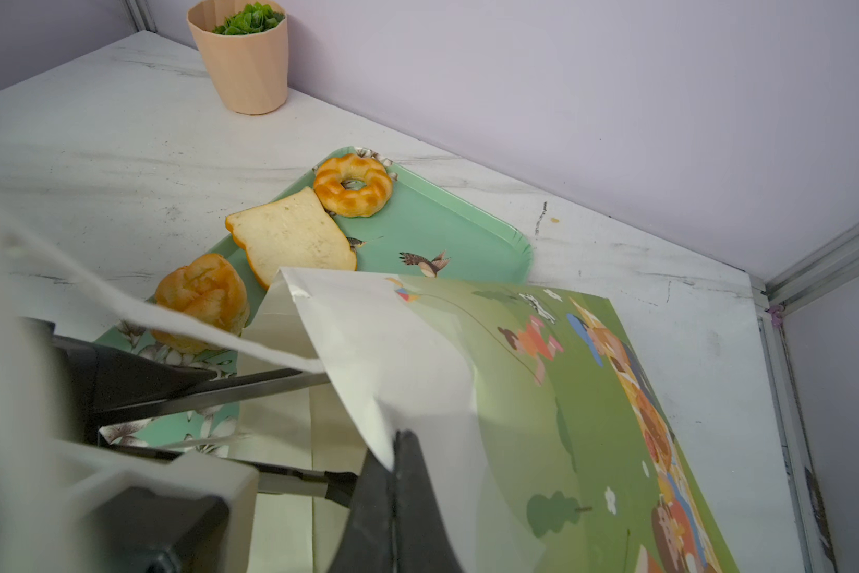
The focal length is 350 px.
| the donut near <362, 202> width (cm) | 10.0 |
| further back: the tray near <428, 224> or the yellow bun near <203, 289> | tray |
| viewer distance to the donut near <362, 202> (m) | 0.442 |
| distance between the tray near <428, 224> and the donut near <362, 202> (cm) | 9.3 |
